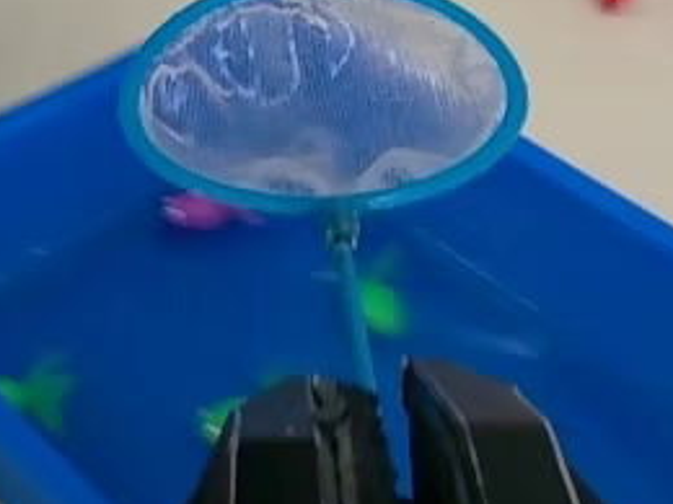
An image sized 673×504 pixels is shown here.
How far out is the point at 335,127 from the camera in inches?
7.60

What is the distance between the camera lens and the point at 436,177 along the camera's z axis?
186 millimetres

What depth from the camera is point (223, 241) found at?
36.6 centimetres

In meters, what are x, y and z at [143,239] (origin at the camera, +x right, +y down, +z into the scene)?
(-0.068, -0.004, 0.360)

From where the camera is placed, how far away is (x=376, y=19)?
0.205m

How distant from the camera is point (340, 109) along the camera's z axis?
0.195m

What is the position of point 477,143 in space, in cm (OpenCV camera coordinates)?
(2.6, -1.9, 19.0)

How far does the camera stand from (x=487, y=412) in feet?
0.245

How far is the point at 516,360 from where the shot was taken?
324mm

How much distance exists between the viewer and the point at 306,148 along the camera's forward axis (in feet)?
0.625

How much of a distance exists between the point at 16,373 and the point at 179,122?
0.162m

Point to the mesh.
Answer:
(322, 94)
